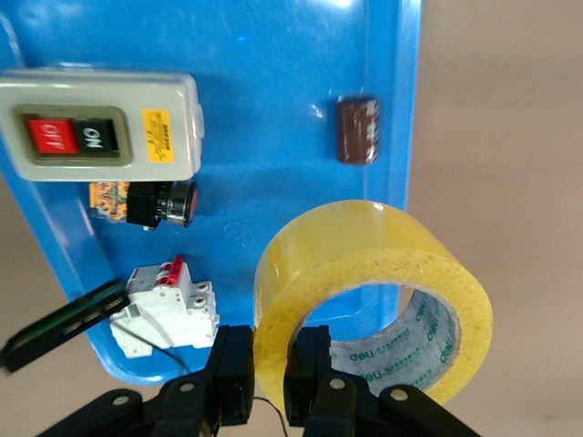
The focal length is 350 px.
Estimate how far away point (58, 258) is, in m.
0.251
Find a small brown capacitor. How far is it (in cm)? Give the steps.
Location: (357, 111)
Edges: (357, 96), (357, 164)
Span in the image = 164 - 96 = 68 px
True span ≈ 4.6 cm
Depth = focal length * true span / span in the image = 350 * 4.6 / 68 = 23.7 cm
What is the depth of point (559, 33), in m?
0.246
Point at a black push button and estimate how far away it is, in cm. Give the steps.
Location: (94, 132)
Edges: (75, 137), (113, 134)
Span in the image = sqrt((113 - 75)^2 + (137 - 134)^2) = 38 px
True span ≈ 2.0 cm
Depth = focal length * true span / span in the image = 350 * 2.0 / 38 = 18.4 cm
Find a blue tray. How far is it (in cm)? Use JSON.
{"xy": [271, 64], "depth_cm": 23.3}
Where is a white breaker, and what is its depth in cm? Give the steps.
Location: (170, 311)
Edges: (156, 265), (168, 346)
Span in the image = sqrt((168 - 156)^2 + (346 - 265)^2) = 82 px
True span ≈ 6.9 cm
Depth = focal length * true span / span in the image = 350 * 6.9 / 82 = 29.5 cm
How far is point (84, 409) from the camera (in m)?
0.091
